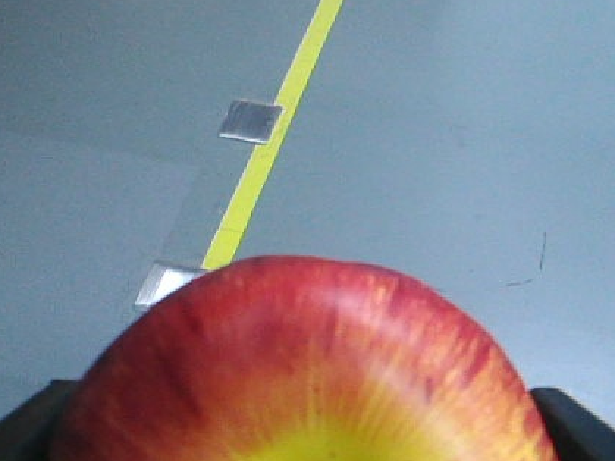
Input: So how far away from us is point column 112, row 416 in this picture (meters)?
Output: roughly 0.097 meters
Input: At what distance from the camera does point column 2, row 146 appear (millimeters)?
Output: roughly 1653 millimeters
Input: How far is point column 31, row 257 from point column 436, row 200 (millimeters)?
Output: roughly 819 millimeters
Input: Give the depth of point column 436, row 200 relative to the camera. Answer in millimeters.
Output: roughly 1427 millimeters
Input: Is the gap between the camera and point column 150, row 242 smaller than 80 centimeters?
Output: no
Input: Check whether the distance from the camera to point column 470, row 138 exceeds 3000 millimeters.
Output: no
